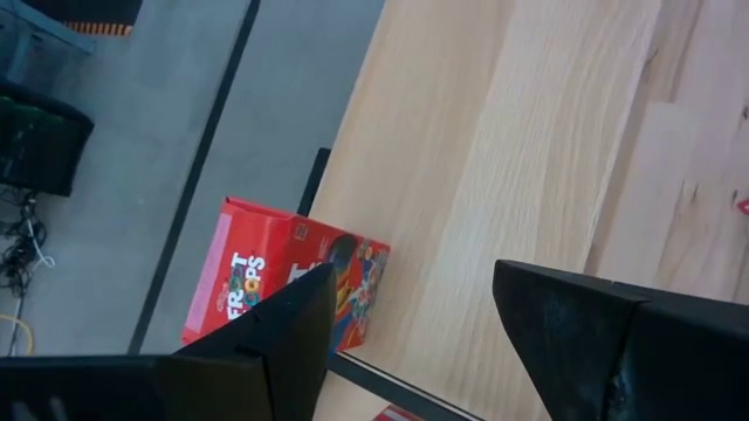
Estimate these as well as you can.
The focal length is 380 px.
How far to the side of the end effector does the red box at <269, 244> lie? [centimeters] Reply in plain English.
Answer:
The lateral move that lines the hand up with the red box at <269, 244> is 5.7 centimeters to the left.
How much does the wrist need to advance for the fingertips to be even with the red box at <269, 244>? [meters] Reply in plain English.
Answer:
In the pointing direction, the distance still to close between the jaws and the red box at <269, 244> is 0.053 meters.
